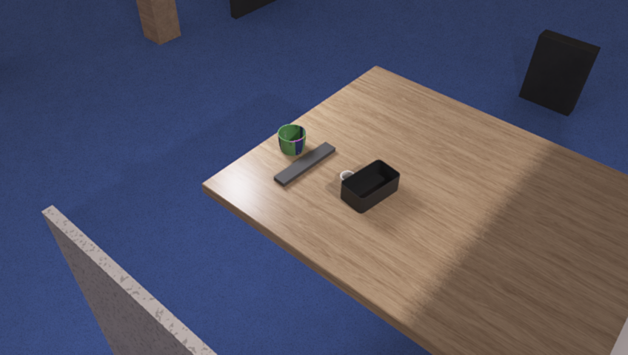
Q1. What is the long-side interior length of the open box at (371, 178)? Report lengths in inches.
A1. 4.6

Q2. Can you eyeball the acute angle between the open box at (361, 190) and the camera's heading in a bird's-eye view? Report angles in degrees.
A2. 48

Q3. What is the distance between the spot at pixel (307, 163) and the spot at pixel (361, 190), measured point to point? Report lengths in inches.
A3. 5.6

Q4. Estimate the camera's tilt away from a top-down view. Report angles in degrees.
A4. 47

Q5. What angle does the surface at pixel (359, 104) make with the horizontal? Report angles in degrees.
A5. 0

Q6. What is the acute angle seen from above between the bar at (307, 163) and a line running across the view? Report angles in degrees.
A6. 47

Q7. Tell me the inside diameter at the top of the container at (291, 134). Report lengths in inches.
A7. 2.4

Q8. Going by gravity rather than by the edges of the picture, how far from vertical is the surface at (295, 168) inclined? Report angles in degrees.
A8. 89

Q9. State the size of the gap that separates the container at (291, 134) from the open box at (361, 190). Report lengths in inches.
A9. 6.1

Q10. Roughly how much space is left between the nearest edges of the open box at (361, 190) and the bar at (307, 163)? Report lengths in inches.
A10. 4.1

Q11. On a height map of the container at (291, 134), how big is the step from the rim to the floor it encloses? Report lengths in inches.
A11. 1.7

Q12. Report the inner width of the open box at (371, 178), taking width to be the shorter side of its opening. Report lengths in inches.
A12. 2.6

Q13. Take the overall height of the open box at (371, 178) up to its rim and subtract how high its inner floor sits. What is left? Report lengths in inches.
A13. 1.6

